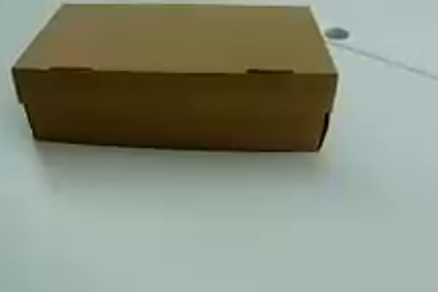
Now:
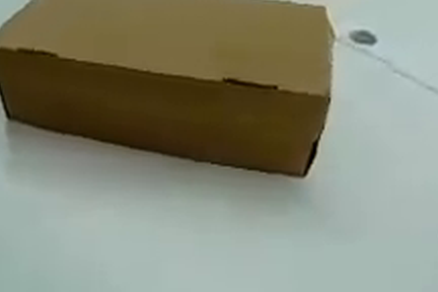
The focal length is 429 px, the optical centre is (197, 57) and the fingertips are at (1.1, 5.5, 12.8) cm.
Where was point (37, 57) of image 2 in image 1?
[72, 74]
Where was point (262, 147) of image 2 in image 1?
[276, 130]
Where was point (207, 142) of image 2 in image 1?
[224, 133]
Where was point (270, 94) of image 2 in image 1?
[287, 79]
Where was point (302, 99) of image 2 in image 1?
[314, 81]
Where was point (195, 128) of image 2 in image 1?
[213, 122]
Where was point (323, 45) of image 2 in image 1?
[318, 36]
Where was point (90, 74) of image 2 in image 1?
[123, 82]
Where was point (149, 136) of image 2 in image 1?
[168, 136]
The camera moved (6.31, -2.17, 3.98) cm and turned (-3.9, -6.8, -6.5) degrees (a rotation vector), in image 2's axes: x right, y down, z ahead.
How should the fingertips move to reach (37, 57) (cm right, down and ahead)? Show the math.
Same point in image 1: (72, 74)
Lens distortion: small
Corrected for the turn = (72, 74) rotated by (3.9, 6.8, 6.5) degrees = (126, 34)
Parallax in x = 126 - 37 = 89 px
Pixels from centre = 126 - 197 = -71 px
Depth = (focal length * move right - pixels from centre * move ahead) / parallax = (429 * 6.31 - (-71) * 3.98) / 89 = (2706.99 - (-282.58)) / 89 = 2989.57 / 89 = 33.6 cm
Right of the camera ≈ -13.1 cm
Down from the camera ≈ 0.0 cm
Offset = (right, down, depth) - fingertips = (-13.1, 0.0, 33.6) - (1.1, 5.5, 12.8) = (-14.2, -5.5, 20.8) cm
Is that point where the fingertips would close? no
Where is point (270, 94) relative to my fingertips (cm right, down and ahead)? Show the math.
Same point in image 1: (287, 79)
Lens distortion: small
Corrected for the turn = (287, 79) rotated by (3.9, 6.8, 6.5) degrees = (340, 63)
Parallax in x = 340 - 270 = 70 px
Pixels from centre = 340 - 197 = 143 px
Depth = (focal length * move right - pixels from centre * move ahead) / parallax = (429 * 6.31 - 143 * 3.98) / 70 = (2706.99 - 569.14) / 70 = 2137.85 / 70 = 30.5 cm
Right of the camera = (x - centre x) * depth / focal length = (270 - 197) * 30.5 / 429 = 5.2 cm
Down from the camera = (y - centre y) * depth / focal length = (94 - 57) * 30.5 / 429 = 2.6 cm
Offset = (right, down, depth) - fingertips = (5.2, 2.6, 30.5) - (1.1, 5.5, 12.8) = (4.1, -2.9, 17.7) cm
Is that point where the fingertips would close? no
